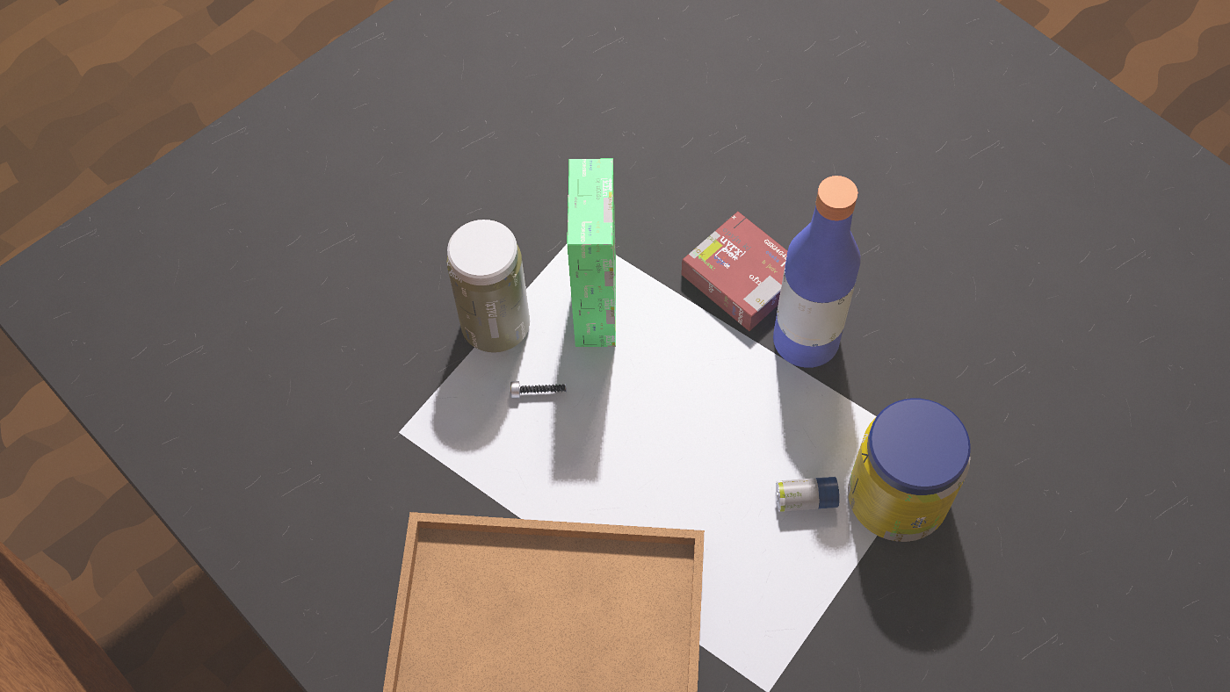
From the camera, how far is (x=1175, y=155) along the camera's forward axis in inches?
54.06

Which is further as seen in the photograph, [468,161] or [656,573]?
[468,161]

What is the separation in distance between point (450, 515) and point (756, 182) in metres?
0.444

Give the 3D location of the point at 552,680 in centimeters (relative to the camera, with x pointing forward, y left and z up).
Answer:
(113.4, 5.0, -26.7)

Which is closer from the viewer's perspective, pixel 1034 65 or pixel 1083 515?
pixel 1083 515

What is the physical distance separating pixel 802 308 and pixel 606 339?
7.33 inches

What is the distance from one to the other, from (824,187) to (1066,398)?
1.101 ft

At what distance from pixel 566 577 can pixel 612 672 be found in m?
0.089

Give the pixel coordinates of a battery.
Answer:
(806, 493)

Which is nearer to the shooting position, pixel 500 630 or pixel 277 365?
pixel 500 630

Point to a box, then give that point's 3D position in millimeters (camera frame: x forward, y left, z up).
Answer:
(592,251), at (1140, 18, 76)

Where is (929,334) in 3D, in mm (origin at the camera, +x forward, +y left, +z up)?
(1283, -285, 11)

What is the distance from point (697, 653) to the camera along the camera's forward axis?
1.126 meters

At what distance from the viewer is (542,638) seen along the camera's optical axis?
1.150m

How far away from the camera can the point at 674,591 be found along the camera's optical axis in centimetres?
116.7

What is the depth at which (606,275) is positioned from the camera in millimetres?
1172

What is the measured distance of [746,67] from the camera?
1.433m

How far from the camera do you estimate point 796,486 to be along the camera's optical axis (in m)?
1.186

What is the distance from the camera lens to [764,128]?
4.580ft
